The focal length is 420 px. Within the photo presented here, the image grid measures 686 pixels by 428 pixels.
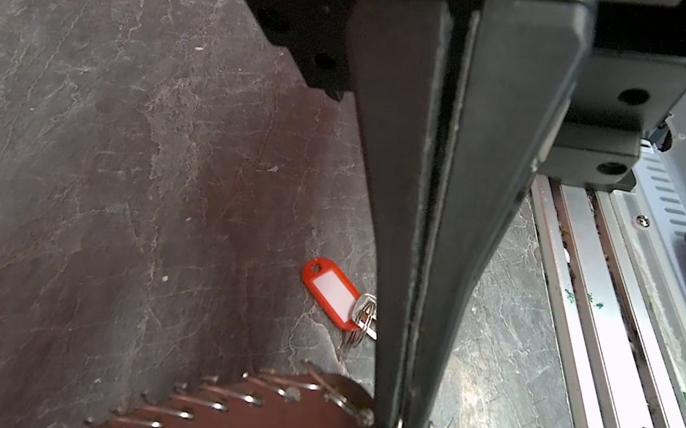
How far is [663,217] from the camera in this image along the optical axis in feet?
0.961

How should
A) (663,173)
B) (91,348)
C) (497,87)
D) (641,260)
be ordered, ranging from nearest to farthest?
1. (497,87)
2. (91,348)
3. (641,260)
4. (663,173)

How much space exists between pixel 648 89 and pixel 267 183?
223mm

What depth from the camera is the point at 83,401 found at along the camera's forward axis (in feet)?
0.643

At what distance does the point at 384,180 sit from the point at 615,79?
0.063m

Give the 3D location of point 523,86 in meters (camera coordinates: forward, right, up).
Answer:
(0.071, 0.032, 0.021)

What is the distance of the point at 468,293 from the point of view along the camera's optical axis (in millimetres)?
79

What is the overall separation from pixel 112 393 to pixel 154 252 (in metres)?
0.072

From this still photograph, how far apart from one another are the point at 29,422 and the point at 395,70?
0.685 feet

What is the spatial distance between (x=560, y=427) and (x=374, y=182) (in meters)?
0.193

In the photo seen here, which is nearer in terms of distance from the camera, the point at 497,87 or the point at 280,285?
the point at 497,87

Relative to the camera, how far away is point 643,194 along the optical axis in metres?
0.306

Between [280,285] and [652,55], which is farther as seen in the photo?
[280,285]

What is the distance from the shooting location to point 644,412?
0.207 m

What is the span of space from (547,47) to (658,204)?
313 mm

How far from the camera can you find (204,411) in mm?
106

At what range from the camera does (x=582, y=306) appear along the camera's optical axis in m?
0.250

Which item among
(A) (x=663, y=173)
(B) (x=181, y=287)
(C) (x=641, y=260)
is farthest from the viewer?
(A) (x=663, y=173)

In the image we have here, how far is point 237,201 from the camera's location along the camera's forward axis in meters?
0.270

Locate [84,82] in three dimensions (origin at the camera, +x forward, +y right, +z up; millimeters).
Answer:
(322, -179, 86)

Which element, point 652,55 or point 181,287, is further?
point 181,287

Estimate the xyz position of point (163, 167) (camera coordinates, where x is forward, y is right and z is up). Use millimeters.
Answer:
(281, -111, 27)

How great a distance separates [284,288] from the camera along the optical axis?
23.6 cm
